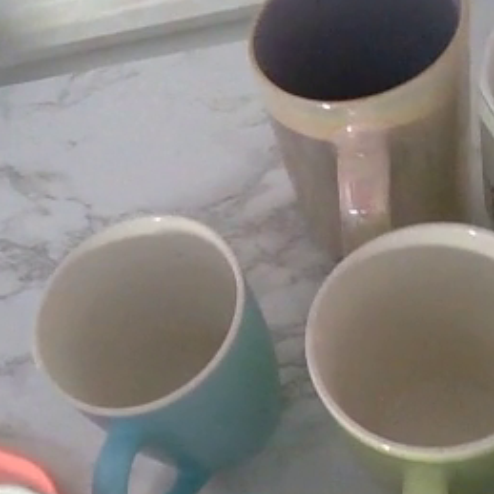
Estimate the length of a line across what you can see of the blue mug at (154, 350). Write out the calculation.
True size ~ 11.5 cm
Endpoints: (108, 229), (204, 482)
Size in the image = sqrt((204 - 108)**2 + (482 - 229)**2) = 271 px
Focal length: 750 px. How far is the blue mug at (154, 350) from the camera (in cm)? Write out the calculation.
Distance = focal length * true size / size in the image = 750 * 11.5 / 271 = 31.8 cm
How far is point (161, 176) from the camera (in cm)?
44.1
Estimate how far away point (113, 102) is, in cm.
48.3
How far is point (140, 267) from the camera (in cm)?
29.7
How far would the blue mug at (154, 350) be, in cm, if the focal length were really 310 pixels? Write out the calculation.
Distance = focal length * true size / size in the image = 310 * 11.5 / 271 = 13.2 cm
